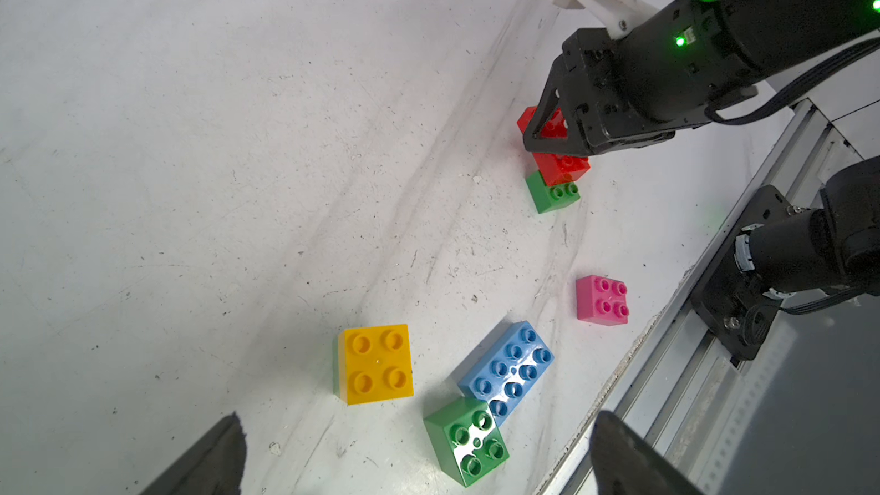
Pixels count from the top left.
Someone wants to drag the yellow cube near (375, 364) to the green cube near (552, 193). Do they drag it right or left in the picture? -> Right
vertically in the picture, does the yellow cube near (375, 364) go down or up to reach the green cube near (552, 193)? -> Up
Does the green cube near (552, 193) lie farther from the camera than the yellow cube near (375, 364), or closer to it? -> Farther
